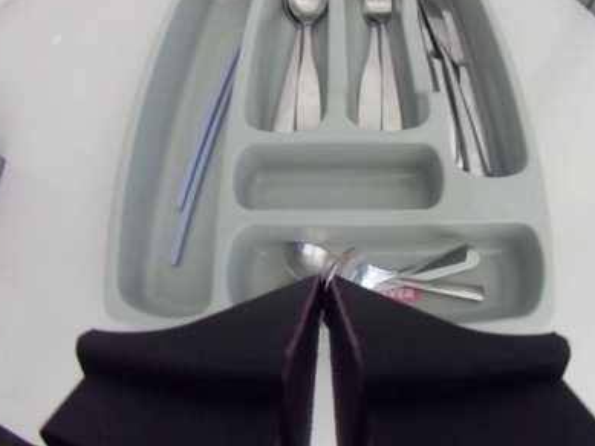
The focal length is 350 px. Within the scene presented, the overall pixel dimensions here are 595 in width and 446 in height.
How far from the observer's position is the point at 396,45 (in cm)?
26.6

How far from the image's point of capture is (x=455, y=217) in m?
0.18

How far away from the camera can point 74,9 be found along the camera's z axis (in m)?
0.40

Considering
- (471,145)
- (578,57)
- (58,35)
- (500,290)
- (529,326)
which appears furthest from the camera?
(58,35)

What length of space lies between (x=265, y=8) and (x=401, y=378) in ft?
0.97

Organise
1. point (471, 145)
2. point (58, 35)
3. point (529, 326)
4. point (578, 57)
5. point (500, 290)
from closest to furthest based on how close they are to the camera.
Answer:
point (529, 326) → point (500, 290) → point (471, 145) → point (578, 57) → point (58, 35)

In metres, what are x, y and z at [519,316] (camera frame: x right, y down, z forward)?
(0.126, 0.058, 0.167)

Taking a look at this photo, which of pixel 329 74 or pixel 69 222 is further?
pixel 69 222

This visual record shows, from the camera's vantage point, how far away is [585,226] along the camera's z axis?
0.666 ft

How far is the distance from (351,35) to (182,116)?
16.7 cm

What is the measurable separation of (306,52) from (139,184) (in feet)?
0.57

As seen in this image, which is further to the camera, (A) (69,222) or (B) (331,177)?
(A) (69,222)

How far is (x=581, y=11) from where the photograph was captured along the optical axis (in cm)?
26.8

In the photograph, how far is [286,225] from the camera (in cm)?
19.6

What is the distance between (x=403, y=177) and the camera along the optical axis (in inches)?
8.66

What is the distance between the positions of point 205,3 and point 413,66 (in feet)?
0.76

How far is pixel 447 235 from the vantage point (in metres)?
0.20

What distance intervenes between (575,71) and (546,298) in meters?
0.25

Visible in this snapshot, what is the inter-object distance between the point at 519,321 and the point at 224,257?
17.6cm

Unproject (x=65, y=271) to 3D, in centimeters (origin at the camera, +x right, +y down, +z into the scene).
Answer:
(-20.5, 4.7, 25.6)

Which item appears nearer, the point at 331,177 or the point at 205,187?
the point at 331,177

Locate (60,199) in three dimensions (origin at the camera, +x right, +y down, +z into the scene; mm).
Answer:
(-230, -17, 279)

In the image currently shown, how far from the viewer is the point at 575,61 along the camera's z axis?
24.7 centimetres
